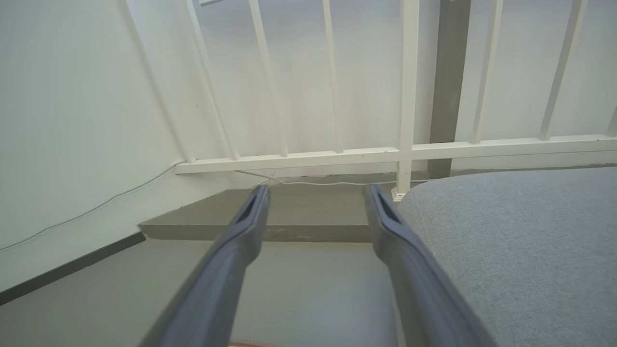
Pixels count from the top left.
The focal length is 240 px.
In the actual world, the spot at (431, 125) is how far from the spot at (371, 27)?
Somewhere around 17.0in.
Figure out the depth difference between the spot at (431, 125) and the closer spot at (78, 314)
Just about 10.1in.
what depth is the spot at (433, 55) at
Its depth is about 32.2in.
I want to know how far the spot at (533, 60) is from the camera.
The spot at (533, 60) sits about 26.4in away.
What depth does the camera see the spot at (371, 27) at?
Maybe 31.5in.
What's the depth of the spot at (392, 101) in this frame?
About 35.8in from the camera.
